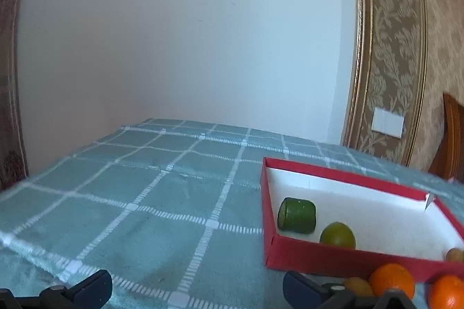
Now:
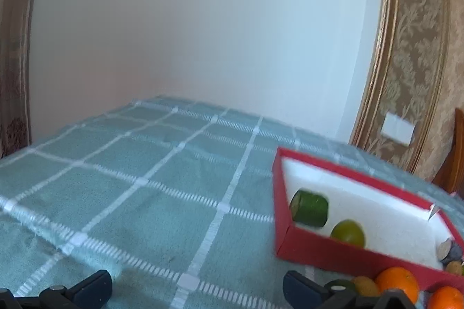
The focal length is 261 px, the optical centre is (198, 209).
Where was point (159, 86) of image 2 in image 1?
[147, 109]
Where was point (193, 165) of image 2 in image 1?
[182, 185]
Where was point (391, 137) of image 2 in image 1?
[382, 132]
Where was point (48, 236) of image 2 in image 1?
[46, 266]
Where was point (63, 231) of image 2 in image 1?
[59, 260]
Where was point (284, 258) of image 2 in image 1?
[272, 268]
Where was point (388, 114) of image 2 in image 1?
[377, 109]
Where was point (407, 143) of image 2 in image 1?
[399, 135]
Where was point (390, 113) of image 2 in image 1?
[378, 107]
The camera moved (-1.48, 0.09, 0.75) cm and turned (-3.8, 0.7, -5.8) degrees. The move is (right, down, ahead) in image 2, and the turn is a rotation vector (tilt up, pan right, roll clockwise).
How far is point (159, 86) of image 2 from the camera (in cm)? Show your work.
Match in image 1: (147, 109)
Lens distortion: too large to triangulate
Estimated depth ≈ 79.7 cm
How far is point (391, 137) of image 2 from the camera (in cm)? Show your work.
Match in image 1: (382, 132)
Lens distortion: too large to triangulate
Estimated depth ≈ 76.5 cm
